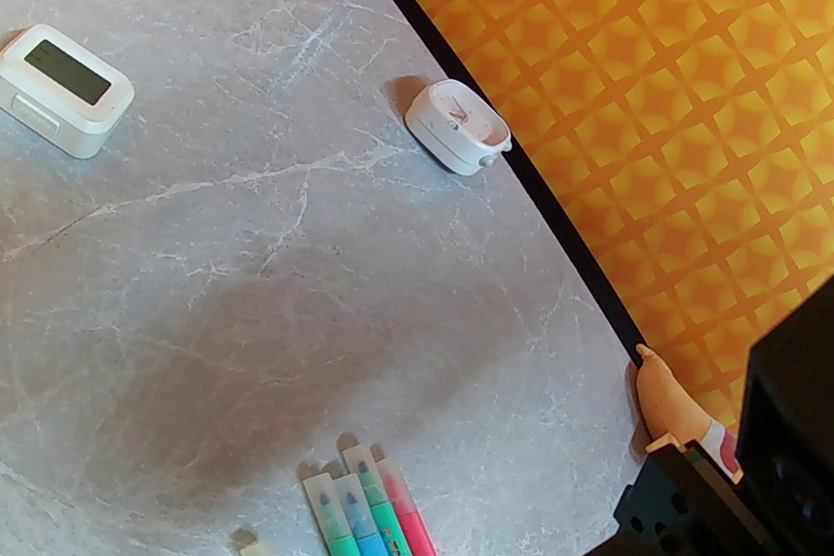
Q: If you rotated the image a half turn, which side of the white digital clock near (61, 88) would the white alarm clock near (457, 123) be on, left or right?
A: Left
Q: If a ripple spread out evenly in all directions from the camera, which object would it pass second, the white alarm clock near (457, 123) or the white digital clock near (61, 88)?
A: The white alarm clock
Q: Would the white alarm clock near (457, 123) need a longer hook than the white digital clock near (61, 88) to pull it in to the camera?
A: Yes
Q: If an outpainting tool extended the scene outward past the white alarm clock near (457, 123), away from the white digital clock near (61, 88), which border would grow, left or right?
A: Right
